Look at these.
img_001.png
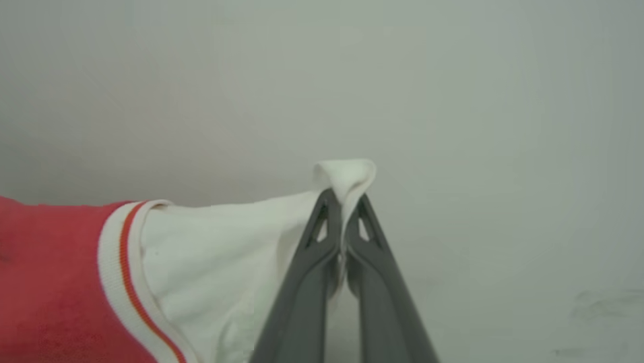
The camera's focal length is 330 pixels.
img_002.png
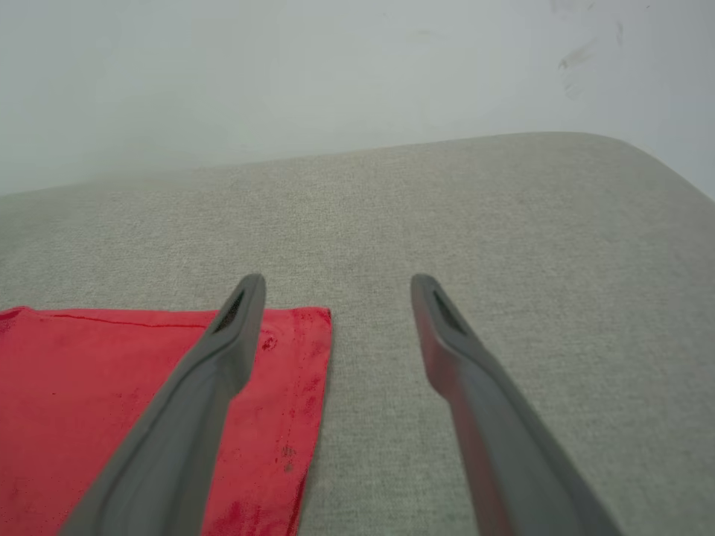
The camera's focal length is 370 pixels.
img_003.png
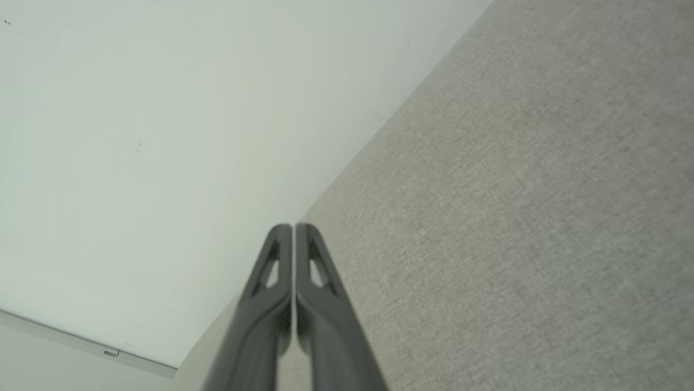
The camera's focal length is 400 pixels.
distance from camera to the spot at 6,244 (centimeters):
75.1
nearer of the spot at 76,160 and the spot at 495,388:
spot at 495,388
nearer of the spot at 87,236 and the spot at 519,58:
spot at 519,58
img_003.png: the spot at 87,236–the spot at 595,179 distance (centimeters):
85.0
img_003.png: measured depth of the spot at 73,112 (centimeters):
60.4
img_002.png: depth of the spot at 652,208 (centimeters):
27.6
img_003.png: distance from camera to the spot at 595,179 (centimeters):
20.7
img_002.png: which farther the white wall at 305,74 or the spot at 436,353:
white wall at 305,74
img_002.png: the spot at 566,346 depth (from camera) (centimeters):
19.2
